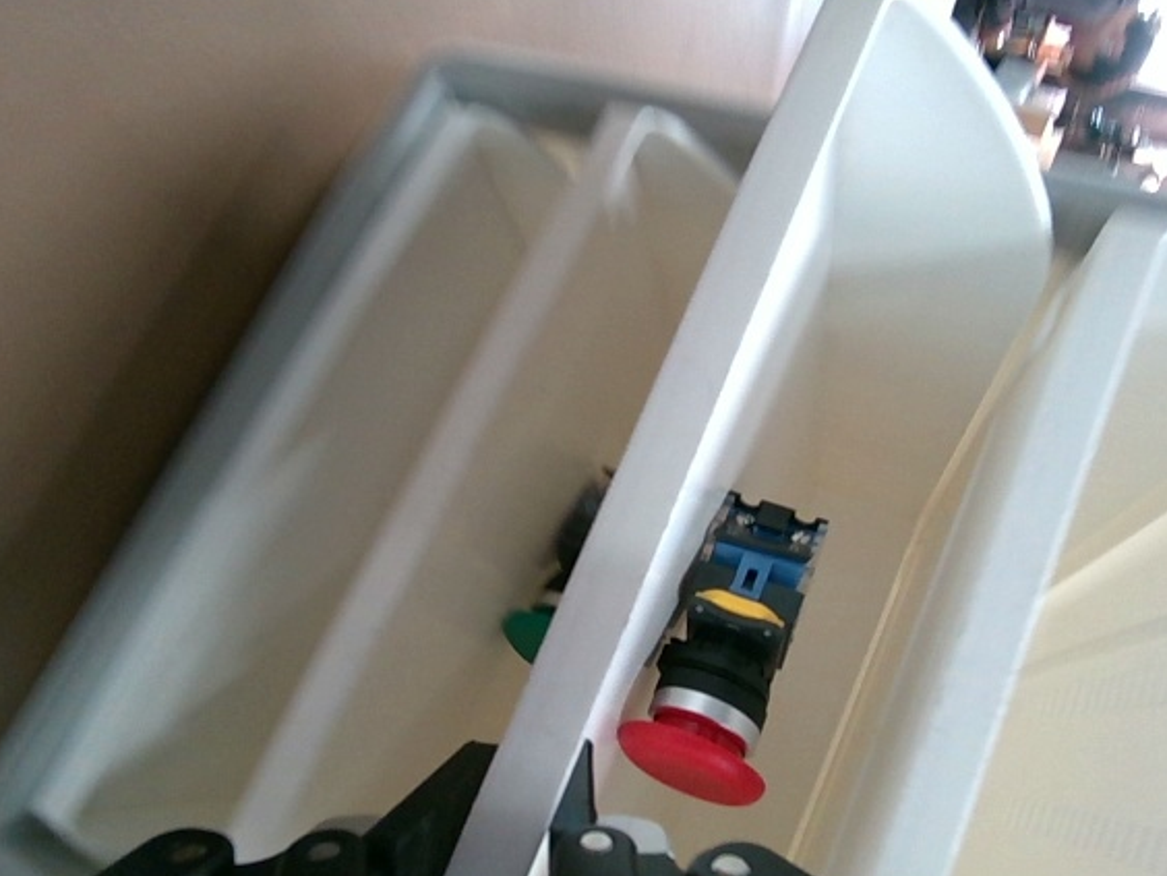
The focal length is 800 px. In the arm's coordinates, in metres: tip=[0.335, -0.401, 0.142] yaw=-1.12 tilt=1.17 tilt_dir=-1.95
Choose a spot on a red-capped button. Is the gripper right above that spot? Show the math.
Red-capped button: pixel (683, 750)
Where the gripper would land: (65, 502)
Gap right in the picture ~ 0.020 m
Gap up in the picture ~ 0.008 m (measured in the arm's xy plane; from this camera angle, the point appears below the landing spot)
Picture right, in the arm's axes = (cos(yaw), sin(yaw)) = (cos(-1.12), sin(-1.12)) = (0.436, -0.900)
Picture up, in the arm's axes = (-sin(yaw), cos(yaw)) = (0.900, 0.436)
Move = gap right * picture right + gap up * picture up = 0.020 * (0.436, -0.900) + 0.008 * (0.900, 0.436) = (0.016, -0.015) m
Goal = tip + move = (0.335, -0.401) + (0.016, -0.015) = (0.351, -0.416) m
Length of the move = sqrt(0.016**2 + (-0.015)**2) = 0.022 m
Lined up (within 0.02 m)? 0.022 >= 0.02, so no
